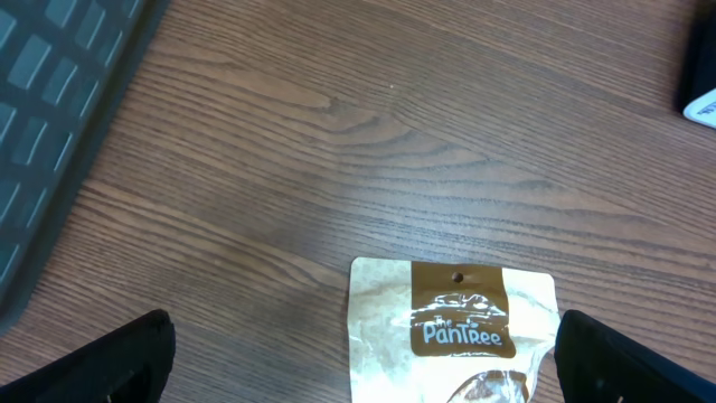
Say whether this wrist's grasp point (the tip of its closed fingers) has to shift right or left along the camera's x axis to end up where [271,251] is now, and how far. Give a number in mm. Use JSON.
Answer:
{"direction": "left", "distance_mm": 63}

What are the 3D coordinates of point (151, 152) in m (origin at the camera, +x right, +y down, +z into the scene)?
(-0.155, -0.037, 0.271)

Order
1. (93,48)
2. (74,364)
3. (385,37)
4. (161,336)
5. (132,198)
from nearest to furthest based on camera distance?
(74,364) → (161,336) → (93,48) → (132,198) → (385,37)

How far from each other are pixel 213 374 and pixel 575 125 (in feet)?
1.105

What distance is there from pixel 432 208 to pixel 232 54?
7.76 inches

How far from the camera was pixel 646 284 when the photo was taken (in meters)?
0.282

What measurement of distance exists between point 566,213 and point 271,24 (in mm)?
278

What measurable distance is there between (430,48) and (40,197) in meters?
0.287

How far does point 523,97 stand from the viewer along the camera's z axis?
29.4 centimetres

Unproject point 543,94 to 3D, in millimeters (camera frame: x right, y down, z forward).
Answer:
(151, -88, 295)

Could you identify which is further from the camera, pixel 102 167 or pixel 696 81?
pixel 696 81

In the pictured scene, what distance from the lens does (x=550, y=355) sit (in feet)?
0.287

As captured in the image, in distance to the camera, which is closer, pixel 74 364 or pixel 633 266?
pixel 74 364

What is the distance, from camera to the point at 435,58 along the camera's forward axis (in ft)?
0.962

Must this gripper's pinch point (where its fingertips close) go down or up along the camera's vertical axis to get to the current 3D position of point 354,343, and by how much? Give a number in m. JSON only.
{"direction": "down", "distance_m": 0.064}

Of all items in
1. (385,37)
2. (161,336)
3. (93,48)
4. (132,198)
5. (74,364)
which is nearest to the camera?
(74,364)

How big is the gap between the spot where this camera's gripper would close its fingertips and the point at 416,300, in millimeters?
166

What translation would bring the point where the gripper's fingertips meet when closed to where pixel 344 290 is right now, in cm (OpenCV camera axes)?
(-1.0, 3.1, 17.2)

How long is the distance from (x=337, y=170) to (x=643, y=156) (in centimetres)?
25.0

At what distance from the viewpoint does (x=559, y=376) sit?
8.6cm

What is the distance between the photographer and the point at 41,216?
0.223 meters

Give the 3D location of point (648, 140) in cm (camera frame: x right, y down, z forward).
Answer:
(23.8, -5.1, 29.6)

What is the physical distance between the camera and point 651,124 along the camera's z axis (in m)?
0.298

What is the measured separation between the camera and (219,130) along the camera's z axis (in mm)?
276

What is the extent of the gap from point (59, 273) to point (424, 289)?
26.0 centimetres

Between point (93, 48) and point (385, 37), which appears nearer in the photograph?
point (93, 48)

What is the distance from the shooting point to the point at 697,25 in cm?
31.1
